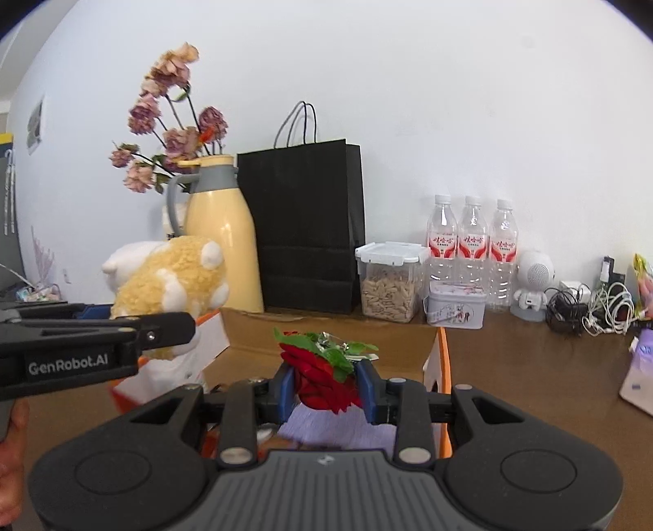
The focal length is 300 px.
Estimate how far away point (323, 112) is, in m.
0.583
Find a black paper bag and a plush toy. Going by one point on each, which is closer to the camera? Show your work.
Black paper bag: at (302, 192), depth ~ 55.1 cm
Plush toy: at (180, 273), depth ~ 17.1 cm
Depths: 17.1 < 55.1
Answer: plush toy
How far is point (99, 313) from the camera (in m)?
0.174
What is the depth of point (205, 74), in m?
0.628
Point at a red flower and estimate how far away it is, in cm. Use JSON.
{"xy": [318, 391], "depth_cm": 13.1}
